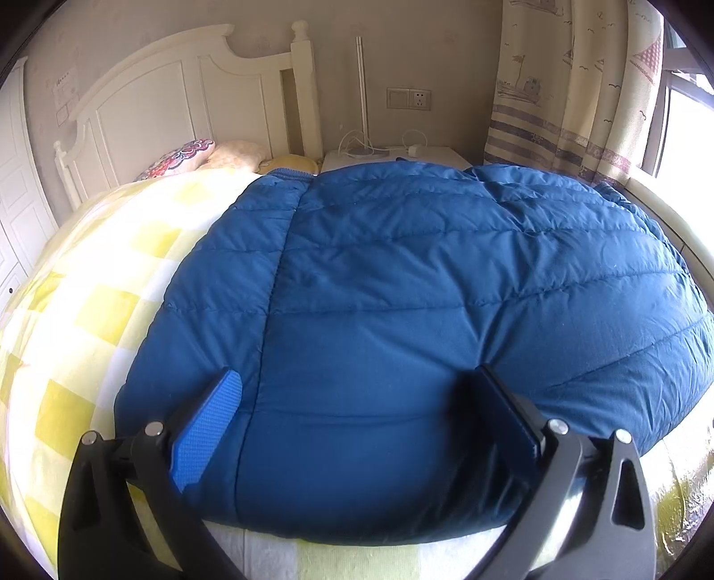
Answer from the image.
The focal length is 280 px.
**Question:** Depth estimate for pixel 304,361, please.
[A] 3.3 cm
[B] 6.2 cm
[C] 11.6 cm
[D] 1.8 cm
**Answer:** [C]

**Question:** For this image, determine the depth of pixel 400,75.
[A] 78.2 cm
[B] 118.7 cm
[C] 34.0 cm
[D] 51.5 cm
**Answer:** [A]

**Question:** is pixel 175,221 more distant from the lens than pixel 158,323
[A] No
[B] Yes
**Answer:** [B]

